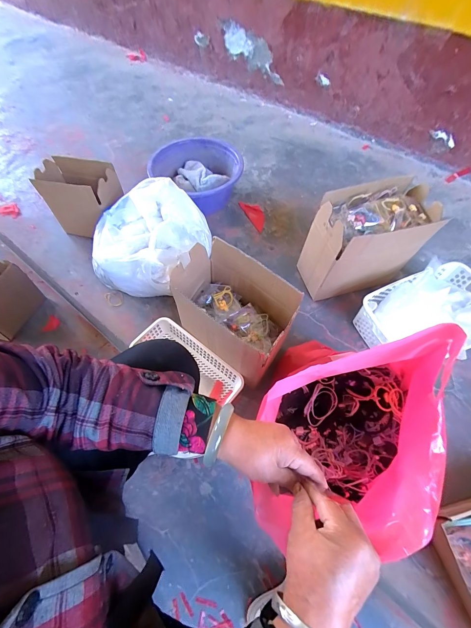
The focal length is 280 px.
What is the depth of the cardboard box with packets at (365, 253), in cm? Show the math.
Edges: (298, 259), (447, 220)
Physical size ≈ 37.7 cm
Size in pixels = √((447 - 298)² + (259 - 220)²) = 154 px
Depth = focal length × physical size / size in pixels = 280 × 37.7 / 154 = 68.5 cm
